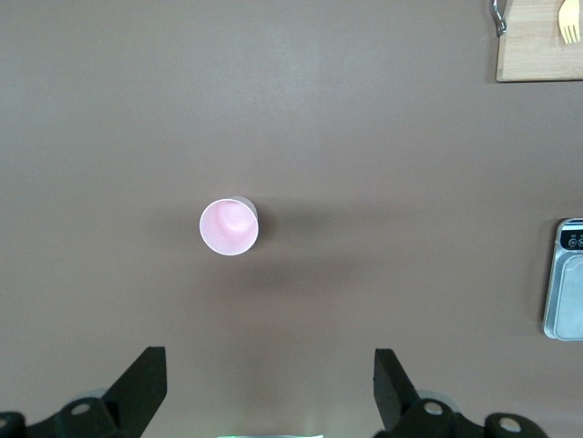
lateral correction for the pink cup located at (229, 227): Left
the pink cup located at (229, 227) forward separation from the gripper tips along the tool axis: 15 in
